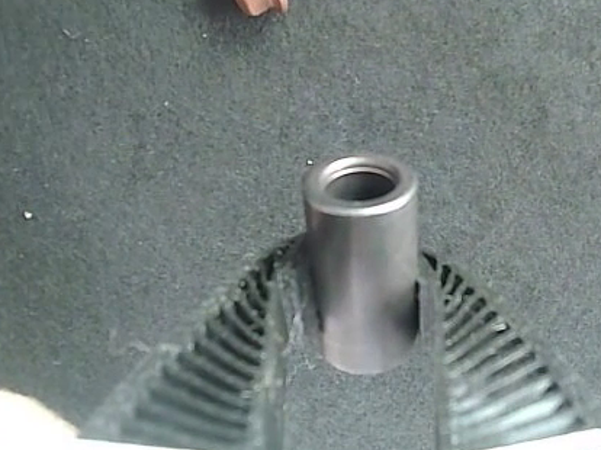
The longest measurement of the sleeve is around 4 cm.
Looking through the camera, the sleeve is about 11 cm away.
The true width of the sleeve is 2 cm.
